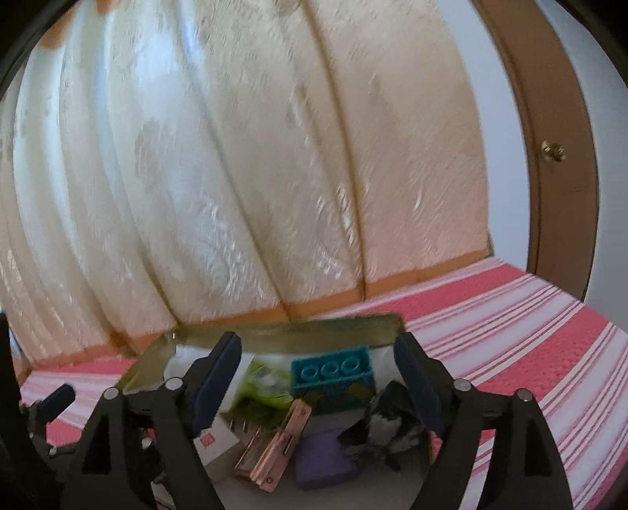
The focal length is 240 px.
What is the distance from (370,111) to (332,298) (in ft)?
0.793

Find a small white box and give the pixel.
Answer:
[216,443]

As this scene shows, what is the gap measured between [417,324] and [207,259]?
26.4 cm

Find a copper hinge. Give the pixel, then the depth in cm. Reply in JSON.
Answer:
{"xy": [274, 450], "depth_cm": 11.6}

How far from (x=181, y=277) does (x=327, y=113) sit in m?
0.269

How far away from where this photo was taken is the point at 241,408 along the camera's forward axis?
17.9 cm

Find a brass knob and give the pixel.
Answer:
(553, 151)

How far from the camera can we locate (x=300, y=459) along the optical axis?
123mm

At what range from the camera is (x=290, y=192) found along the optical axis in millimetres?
264

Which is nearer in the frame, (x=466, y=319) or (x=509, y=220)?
(x=466, y=319)

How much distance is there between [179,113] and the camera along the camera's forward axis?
0.189 metres

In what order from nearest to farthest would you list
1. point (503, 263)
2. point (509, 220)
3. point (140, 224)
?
point (140, 224) < point (503, 263) < point (509, 220)

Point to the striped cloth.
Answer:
(529, 334)

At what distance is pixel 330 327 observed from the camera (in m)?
0.236

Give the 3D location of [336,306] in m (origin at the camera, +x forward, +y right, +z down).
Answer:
(0.332, 0.027, 0.051)

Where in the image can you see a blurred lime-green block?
(263, 385)

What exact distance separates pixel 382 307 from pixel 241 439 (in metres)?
0.237

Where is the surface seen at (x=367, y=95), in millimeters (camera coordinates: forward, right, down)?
(212, 57, -194)

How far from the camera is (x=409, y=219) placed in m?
0.298

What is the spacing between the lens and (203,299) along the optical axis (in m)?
0.296

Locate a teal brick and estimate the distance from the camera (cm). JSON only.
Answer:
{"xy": [334, 371], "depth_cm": 17.8}

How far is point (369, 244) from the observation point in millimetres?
298

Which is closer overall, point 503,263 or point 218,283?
point 218,283
